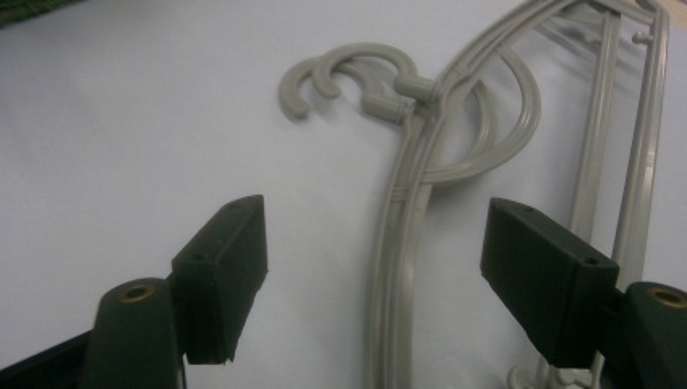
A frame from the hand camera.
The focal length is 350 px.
Prompt: Can you tell how far point [488, 143] is from the camera?
A: 8 in B: 4 in C: 17 in
Response: A

Prompt: Can you tell how far point [21, 318] is from the camera?
A: 21 in B: 6 in C: 3 in D: 11 in
Response: B

Prompt: Can you tell how far point [141, 85] is from the camera?
A: 5 in B: 9 in C: 16 in D: 3 in
Response: B

